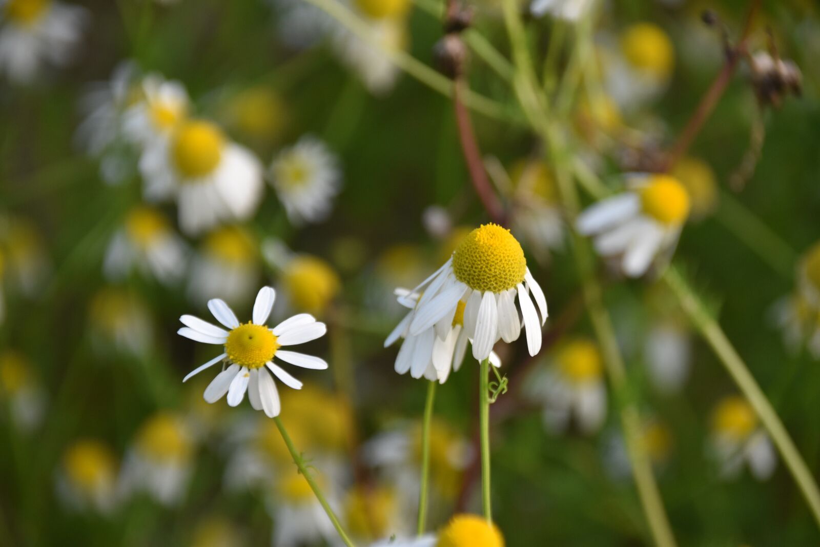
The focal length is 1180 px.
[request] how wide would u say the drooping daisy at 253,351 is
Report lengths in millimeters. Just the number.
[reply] 16
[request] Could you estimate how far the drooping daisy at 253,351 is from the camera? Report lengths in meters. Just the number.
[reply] 0.124
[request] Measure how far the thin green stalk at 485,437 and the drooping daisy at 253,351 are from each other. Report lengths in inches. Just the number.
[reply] 1.0
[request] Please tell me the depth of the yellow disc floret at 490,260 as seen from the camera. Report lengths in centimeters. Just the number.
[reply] 12.4
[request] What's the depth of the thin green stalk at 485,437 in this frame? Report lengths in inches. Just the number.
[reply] 4.7
